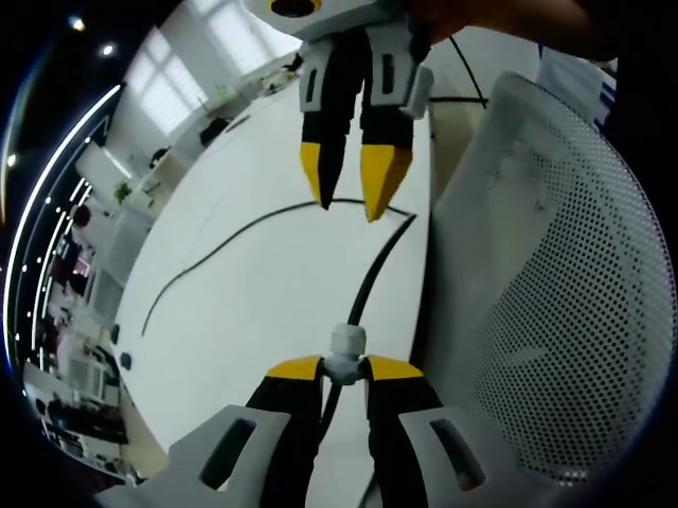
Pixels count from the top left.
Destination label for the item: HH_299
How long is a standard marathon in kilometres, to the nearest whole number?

About 42 kilometres

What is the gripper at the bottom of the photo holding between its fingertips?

It is holding a small white fitting with a black cable running through it.

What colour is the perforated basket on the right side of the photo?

The perforated basket is white.

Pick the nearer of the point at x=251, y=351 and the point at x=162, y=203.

point at x=251, y=351

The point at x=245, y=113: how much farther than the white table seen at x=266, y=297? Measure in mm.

730

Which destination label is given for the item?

The destination label given is HH_299.

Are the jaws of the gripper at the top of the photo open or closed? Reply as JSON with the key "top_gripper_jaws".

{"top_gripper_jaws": "open"}

